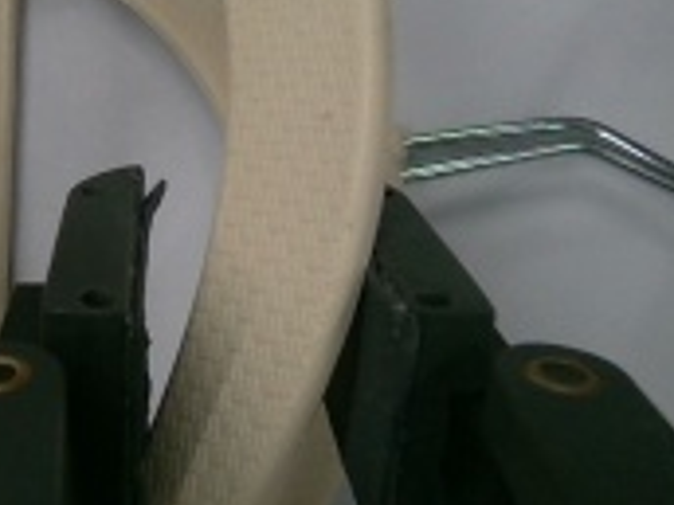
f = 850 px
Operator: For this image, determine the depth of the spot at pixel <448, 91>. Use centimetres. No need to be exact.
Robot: 15 cm
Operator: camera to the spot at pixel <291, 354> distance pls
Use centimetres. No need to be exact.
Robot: 7 cm
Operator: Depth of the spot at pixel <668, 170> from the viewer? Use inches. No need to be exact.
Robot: 6 in
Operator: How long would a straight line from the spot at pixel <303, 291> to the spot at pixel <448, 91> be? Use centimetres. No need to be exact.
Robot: 8 cm
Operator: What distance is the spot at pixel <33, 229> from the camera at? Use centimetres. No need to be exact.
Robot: 15 cm
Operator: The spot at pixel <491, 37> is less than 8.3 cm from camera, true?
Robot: nope
